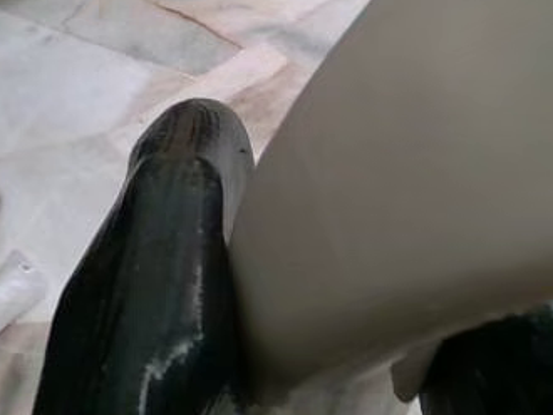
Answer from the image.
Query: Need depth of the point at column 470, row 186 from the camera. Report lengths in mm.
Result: 67mm
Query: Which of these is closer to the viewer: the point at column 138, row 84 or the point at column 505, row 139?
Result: The point at column 505, row 139
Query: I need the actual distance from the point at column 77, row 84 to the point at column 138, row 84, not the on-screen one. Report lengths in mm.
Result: 99mm
